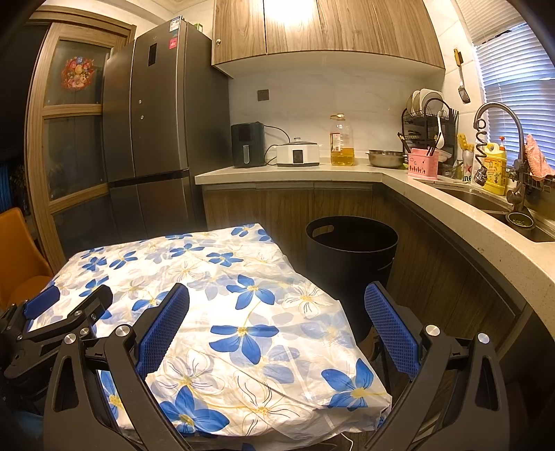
> Where along the depth axis is point (138,270), counting from the camera (millimeters)?
~470 mm
> depth of point (357,252)
[millimeters]
~382 mm
> quick q: point (353,111) under 500 mm from the cam? Write 1 for yes and 0 for no.
0
> What's the depth of point (386,298) in this frame (millimeters)?
~93 mm
> Quick one: depth of point (185,75) (millimeters)?
~871 mm
> What's the distance to point (292,283) from the camera position (millimeters)?
~436 mm
> Please compute the straight-line distance between point (357,252) and point (353,111). [millimeters]
~1356 mm
